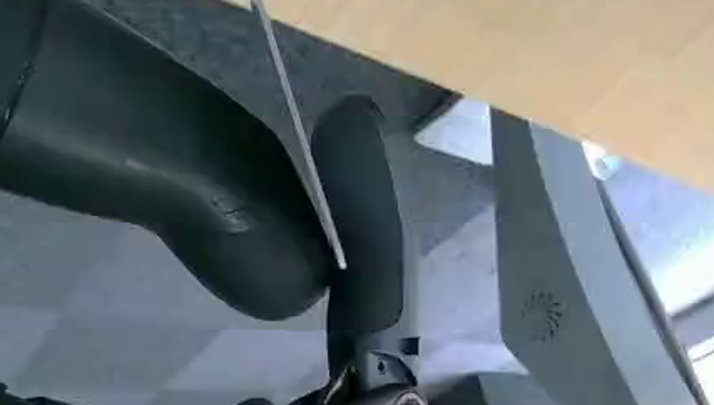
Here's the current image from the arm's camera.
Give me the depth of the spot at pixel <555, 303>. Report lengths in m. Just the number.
1.273
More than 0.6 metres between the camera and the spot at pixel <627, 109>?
no
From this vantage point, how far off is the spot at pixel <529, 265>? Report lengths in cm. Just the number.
134.0
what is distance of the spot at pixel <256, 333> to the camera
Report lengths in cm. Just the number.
233.2
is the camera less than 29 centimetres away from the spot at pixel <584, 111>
no
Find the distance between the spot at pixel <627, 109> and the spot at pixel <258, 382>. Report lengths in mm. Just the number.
2457
